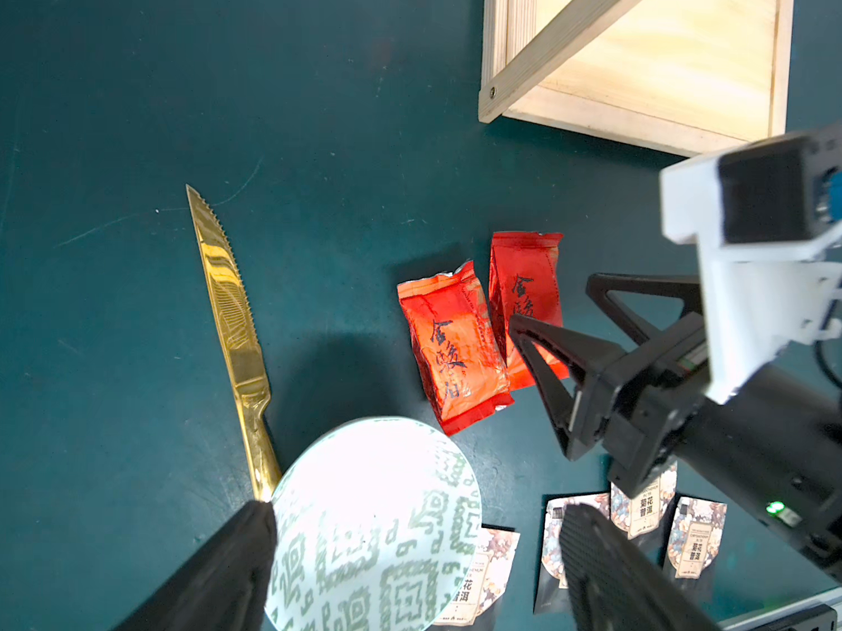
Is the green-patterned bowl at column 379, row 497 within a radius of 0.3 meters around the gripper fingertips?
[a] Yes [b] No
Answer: a
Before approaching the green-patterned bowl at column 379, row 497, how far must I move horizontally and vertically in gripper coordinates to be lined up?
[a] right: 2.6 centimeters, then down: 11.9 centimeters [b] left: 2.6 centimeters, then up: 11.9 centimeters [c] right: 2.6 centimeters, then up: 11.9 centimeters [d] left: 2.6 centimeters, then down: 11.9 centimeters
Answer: d
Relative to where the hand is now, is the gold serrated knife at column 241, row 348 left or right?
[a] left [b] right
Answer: a
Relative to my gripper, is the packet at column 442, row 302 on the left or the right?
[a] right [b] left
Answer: a
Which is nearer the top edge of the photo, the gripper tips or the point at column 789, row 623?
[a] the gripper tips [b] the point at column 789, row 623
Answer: a
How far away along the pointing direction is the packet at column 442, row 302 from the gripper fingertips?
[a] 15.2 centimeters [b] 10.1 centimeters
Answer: a
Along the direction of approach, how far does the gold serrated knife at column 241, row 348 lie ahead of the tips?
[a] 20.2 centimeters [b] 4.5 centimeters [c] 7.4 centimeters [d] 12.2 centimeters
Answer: d
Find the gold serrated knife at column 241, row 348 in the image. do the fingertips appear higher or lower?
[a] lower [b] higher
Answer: a
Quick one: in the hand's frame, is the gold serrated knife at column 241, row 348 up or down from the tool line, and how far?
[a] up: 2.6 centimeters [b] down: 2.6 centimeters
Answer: b
